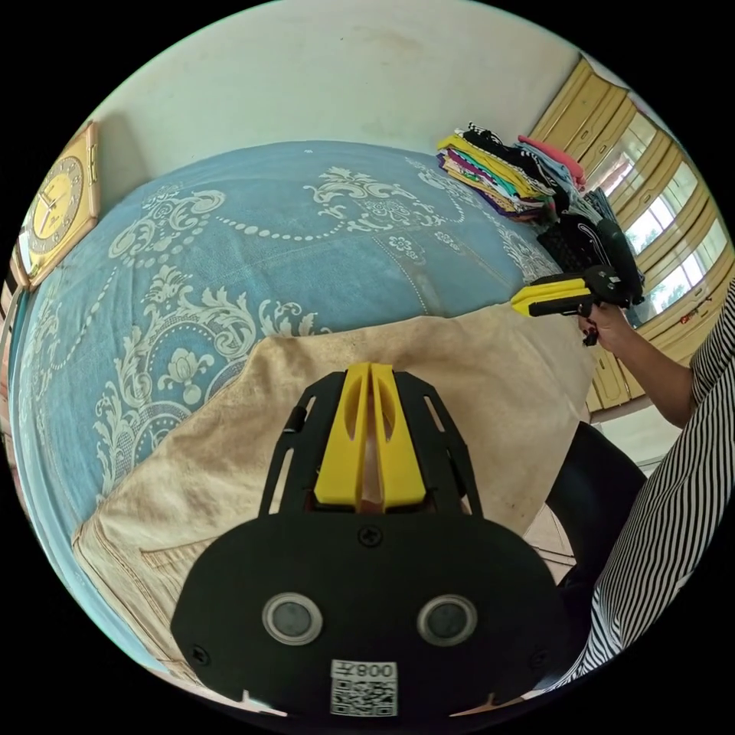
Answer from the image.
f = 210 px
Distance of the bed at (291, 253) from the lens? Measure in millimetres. About 413 millimetres.
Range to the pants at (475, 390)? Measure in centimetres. 37.2 centimetres or so.
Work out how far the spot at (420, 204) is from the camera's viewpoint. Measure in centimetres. 65.9 centimetres.
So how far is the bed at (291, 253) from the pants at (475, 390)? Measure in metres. ~0.479 metres
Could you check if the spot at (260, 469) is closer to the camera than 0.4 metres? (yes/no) Yes
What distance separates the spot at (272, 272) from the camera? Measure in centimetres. Roughly 38.3 centimetres from the viewpoint.
